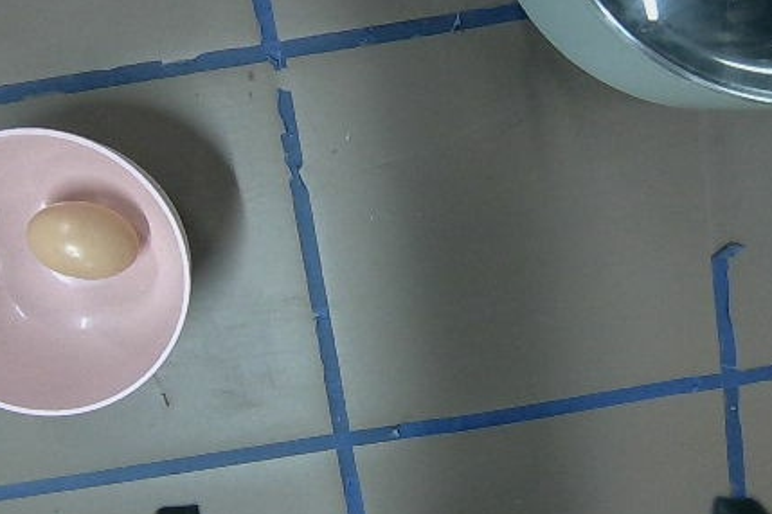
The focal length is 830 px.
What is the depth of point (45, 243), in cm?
45.3
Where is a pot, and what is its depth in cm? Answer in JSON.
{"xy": [598, 62], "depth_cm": 37.9}
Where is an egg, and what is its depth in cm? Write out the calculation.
Location: (85, 239)
Opposite edges: (27, 240), (141, 240)
Size in pixels = 141 − 27 = 114 px
Actual size ≈ 6.0 cm
Depth = focal length × actual size / size in pixels = 830 × 6.0 / 114 = 43.7 cm
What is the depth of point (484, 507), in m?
0.521
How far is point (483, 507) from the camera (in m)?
0.521
